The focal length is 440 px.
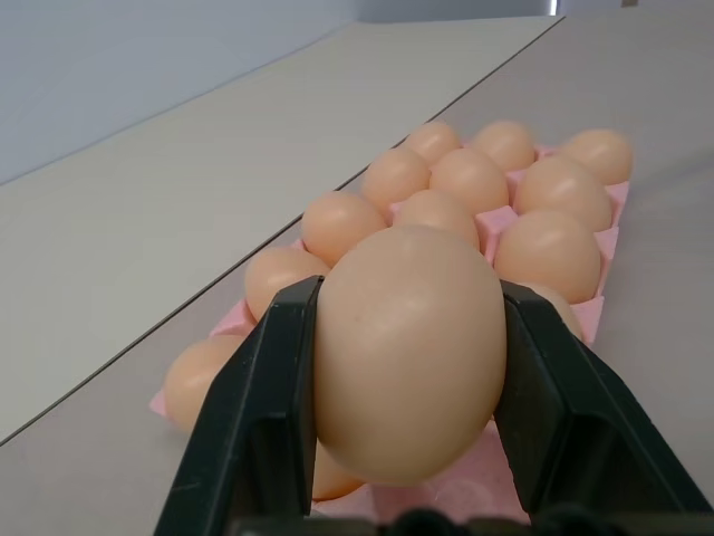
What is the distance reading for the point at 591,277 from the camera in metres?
0.158

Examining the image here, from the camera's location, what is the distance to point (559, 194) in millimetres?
185

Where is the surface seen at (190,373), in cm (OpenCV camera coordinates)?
(-5.6, 3.5, 14.8)

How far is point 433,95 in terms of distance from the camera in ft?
1.401

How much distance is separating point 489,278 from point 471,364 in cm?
1.9

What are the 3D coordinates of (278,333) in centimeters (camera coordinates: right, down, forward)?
(-1.3, 1.0, 7.2)

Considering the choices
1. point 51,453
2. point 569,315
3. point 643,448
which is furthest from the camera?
point 51,453

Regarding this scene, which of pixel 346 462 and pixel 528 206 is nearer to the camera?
pixel 346 462

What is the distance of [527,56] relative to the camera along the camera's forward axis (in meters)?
0.474

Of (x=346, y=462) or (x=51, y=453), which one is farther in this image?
(x=51, y=453)

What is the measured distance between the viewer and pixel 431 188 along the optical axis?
8.65 inches

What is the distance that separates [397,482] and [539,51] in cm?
52.5

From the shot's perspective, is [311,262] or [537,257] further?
[311,262]

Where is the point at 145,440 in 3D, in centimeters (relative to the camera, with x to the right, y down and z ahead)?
(-8.6, 6.9, 17.7)

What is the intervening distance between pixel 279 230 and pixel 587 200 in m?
0.176

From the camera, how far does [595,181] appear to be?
0.193 m

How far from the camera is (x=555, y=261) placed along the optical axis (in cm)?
15.4

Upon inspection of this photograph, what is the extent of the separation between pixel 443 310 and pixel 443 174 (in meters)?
0.151

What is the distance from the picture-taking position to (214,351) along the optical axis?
0.508ft

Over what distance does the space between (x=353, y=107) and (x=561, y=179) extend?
11.76 inches

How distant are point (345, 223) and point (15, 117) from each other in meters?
0.459

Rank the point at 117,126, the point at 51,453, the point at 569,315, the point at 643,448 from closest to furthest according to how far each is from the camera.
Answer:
the point at 643,448 < the point at 569,315 < the point at 51,453 < the point at 117,126

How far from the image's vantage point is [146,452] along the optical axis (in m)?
0.173
